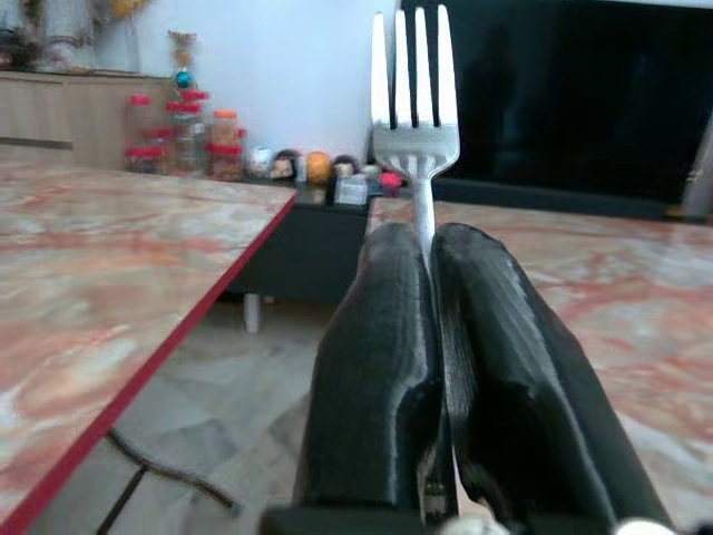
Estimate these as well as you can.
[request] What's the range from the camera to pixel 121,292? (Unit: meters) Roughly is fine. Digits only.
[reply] 0.45
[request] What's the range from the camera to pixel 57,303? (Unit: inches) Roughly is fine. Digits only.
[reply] 16
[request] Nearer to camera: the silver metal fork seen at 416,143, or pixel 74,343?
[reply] silver metal fork seen at 416,143
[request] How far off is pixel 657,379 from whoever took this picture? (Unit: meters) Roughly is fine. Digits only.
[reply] 0.38
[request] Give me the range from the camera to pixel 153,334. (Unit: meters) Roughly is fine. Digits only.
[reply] 0.38
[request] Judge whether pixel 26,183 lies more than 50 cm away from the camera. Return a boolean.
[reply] true
